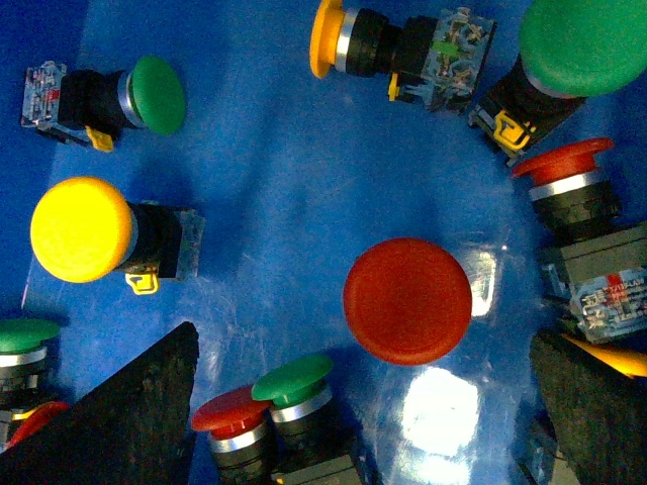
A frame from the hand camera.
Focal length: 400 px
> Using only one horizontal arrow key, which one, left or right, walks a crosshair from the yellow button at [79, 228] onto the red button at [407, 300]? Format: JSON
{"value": "right"}
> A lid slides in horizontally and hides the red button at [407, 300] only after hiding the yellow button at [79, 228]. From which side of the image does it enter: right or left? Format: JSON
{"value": "left"}
